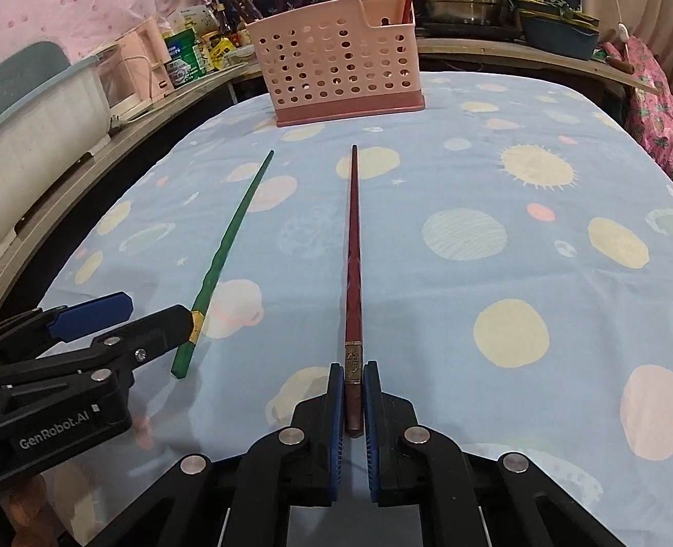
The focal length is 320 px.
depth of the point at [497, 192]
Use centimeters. 19.2 cm.
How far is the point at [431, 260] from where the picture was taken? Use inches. 6.5 in.
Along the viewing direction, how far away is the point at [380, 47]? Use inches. 11.0 in.
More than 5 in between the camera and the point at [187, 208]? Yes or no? Yes.
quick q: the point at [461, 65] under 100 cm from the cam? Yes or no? Yes.
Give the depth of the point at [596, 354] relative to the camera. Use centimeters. 10.3 cm.
